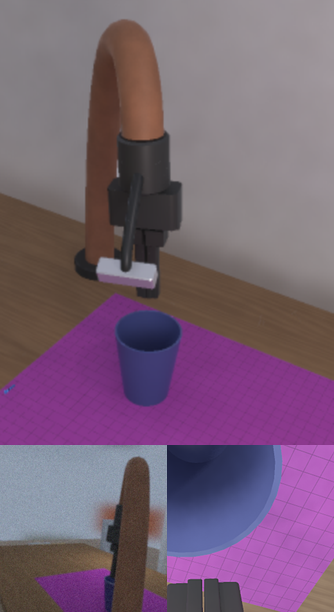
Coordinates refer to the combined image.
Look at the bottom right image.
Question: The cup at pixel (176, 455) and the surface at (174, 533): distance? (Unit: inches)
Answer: around 3.6 inches

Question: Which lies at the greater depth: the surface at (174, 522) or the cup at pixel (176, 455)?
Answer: the cup at pixel (176, 455)

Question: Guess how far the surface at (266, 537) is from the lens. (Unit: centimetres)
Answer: around 26.1 centimetres

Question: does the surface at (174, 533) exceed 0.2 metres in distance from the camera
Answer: no

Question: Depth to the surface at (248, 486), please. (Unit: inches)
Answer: around 5.7 inches

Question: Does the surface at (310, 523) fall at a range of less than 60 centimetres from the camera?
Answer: yes

